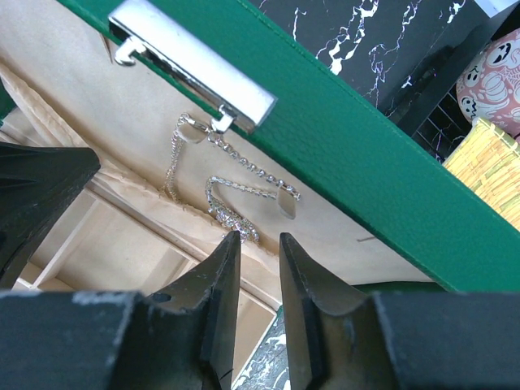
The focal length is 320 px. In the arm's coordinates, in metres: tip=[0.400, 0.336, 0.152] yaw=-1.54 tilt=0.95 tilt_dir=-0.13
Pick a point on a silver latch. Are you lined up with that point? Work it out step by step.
Silver latch: at (149, 32)
Spot straight below the gripper: (248, 236)
Error right in the picture ~ -0.039 m
Error up in the picture ~ 0.044 m
Picture right, in the arm's axes = (cos(yaw), sin(yaw)) = (cos(-1.54), sin(-1.54)) = (0.031, -1.000)
Picture up, in the arm's axes = (-sin(yaw), cos(yaw)) = (1.000, 0.031)
Move = error right * picture right + error up * picture up = -0.039 * (0.031, -1.000) + 0.044 * (1.000, 0.031) = (0.043, 0.040) m
Goal = tip + move = (0.400, 0.336) + (0.043, 0.040) = (0.443, 0.376) m
Length of the move = sqrt(0.043**2 + 0.040**2) = 0.059 m
Lined up (within 0.02 m)? 0.059 >= 0.02, so no
